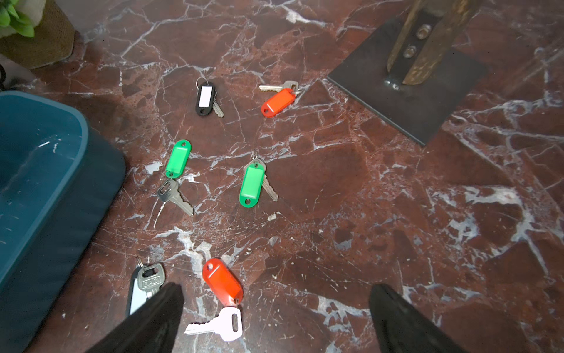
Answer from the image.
the red-tagged key at column 224, row 284 actual length - 4.9 centimetres.
dist the red-tagged key at column 224, row 284 to the green tag at column 183, row 147 - 15.6 centimetres.
